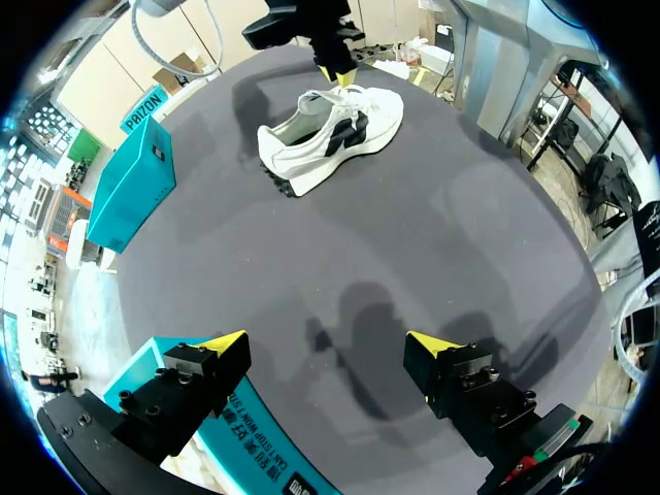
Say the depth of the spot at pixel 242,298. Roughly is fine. Approx. 315mm.
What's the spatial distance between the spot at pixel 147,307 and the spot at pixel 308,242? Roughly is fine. Approx. 403mm.
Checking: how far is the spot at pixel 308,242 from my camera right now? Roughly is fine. Approx. 321mm.
